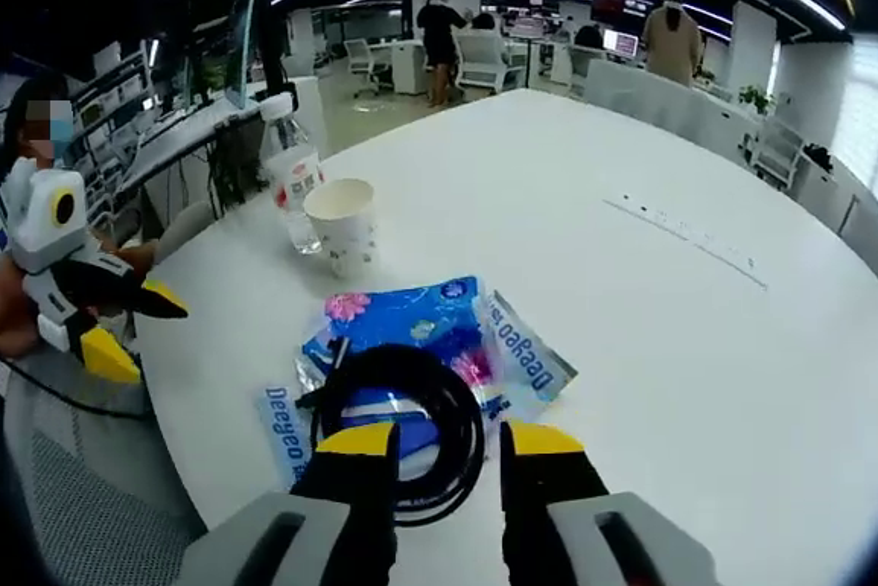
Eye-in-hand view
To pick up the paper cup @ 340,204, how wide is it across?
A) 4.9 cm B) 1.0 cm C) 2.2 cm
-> A
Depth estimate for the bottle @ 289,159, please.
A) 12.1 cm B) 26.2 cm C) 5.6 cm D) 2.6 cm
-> B
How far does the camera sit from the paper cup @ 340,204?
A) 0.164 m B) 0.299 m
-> B
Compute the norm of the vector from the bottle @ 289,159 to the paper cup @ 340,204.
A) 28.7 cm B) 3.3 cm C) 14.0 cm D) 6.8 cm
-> D
